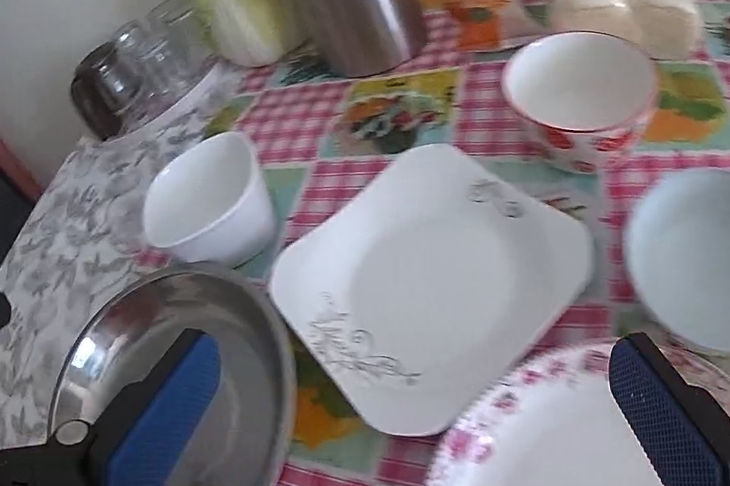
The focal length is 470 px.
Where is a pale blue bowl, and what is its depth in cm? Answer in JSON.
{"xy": [716, 257], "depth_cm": 23.5}
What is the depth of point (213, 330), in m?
0.326
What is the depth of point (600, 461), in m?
0.202
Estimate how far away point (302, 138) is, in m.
0.443
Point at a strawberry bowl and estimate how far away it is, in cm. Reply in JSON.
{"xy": [578, 100], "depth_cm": 36.3}
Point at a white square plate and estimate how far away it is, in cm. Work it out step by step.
Location: (433, 277)
Endpoints: (326, 371), (535, 198)
Span in the image = sqrt((535 - 326)**2 + (371 - 198)**2) = 271 px
Real span ~ 17.0 cm
Depth = focal length * real span / span in the image = 470 * 17.0 / 271 = 29.5 cm
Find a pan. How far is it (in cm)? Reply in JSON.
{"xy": [238, 421], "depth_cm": 27.4}
